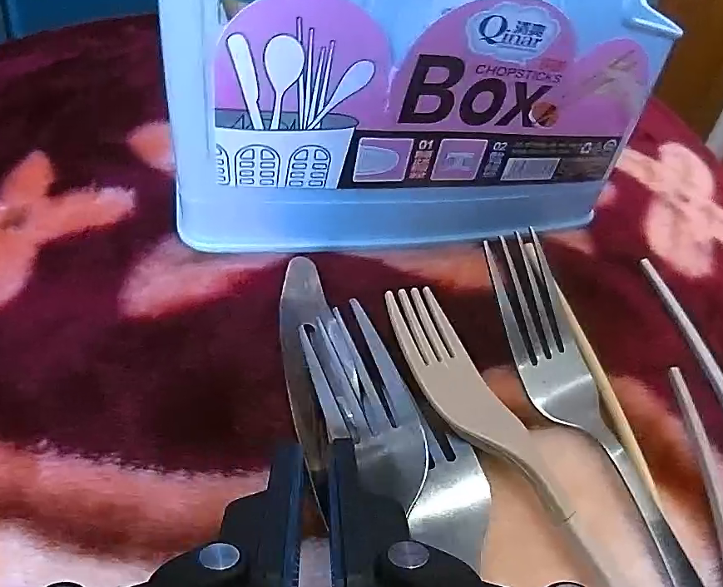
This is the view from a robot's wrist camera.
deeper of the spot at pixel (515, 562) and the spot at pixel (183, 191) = spot at pixel (183, 191)
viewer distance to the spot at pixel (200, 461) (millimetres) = 120
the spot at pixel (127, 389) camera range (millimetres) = 131
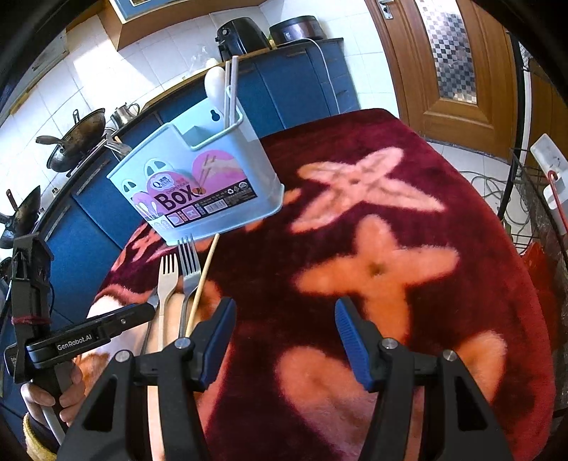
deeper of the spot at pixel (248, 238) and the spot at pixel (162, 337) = spot at pixel (248, 238)
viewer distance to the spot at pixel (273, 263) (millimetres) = 177
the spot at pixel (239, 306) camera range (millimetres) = 161
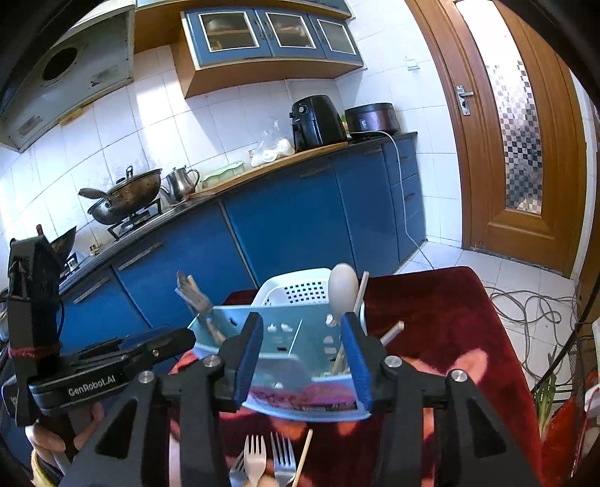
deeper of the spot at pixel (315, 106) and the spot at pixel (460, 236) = spot at pixel (460, 236)
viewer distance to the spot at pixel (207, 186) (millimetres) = 978
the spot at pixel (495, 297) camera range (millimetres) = 857
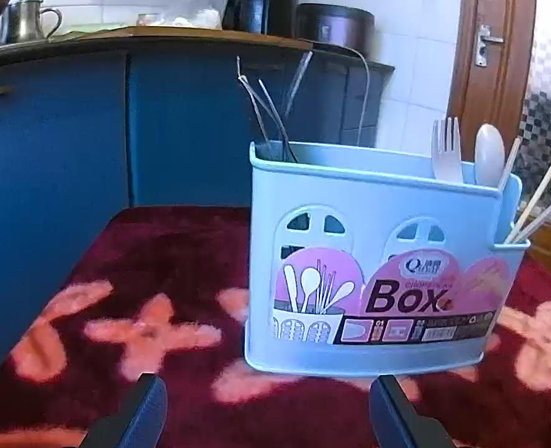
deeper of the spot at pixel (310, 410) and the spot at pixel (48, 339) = spot at pixel (48, 339)
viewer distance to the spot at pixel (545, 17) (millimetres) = 1064
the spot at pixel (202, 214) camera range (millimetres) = 477
